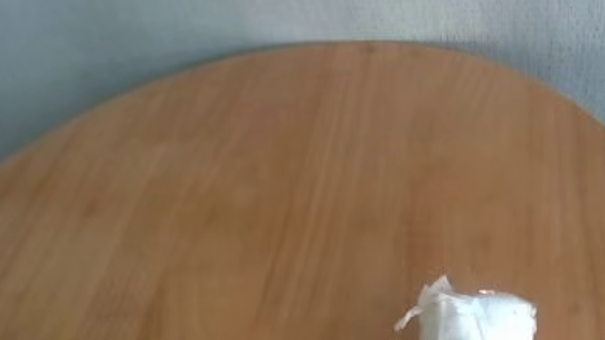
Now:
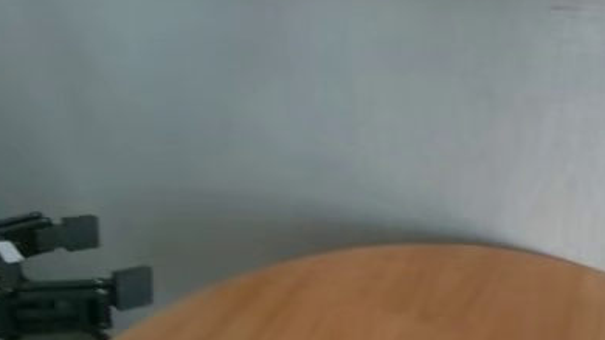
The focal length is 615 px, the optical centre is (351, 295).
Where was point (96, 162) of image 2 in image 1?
out of view
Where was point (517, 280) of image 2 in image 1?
[271, 74]
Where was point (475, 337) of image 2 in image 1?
[232, 139]
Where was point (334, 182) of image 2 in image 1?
[92, 40]
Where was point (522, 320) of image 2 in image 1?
[275, 109]
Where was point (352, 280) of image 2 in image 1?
[116, 126]
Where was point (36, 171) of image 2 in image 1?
out of view
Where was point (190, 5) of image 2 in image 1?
out of view
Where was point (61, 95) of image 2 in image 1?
out of view
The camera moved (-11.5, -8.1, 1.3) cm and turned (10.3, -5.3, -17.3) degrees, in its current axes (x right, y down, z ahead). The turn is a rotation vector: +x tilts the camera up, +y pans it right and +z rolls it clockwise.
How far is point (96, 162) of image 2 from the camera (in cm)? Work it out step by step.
Same point in image 1: out of view, so can't triangulate
Depth by eye ≈ 105.4 cm
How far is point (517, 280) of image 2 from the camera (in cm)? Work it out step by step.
Same point in image 1: (271, 74)
Lens distortion: small
Without the rotation = (271, 74) rotated by (-10.3, 5.3, 17.3) degrees = (380, 187)
Disparity in x = 380 − 517 = -137 px
Pixels from centre = 380 − 351 = 29 px
Depth = (focal length × move right − pixels from centre × move ahead) ÷ disparity = (615 × (-11.5) − 29 × 1.3) ÷ (-137) = (-7072.5 − 37.7) ÷ (-137) = -7110.2 ÷ (-137) = 51.9 cm
